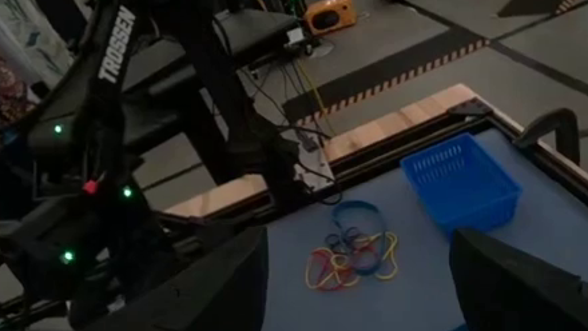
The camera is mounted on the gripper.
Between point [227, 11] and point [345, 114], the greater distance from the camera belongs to point [345, 114].
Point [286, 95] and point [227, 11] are one hundred seventy-six centimetres apart.
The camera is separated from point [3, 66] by three hundred sixty centimetres.
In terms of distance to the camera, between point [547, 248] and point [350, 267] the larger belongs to point [350, 267].
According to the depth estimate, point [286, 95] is three hundred thirty-six centimetres from the camera.
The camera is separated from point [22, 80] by three hundred seventy-four centimetres.
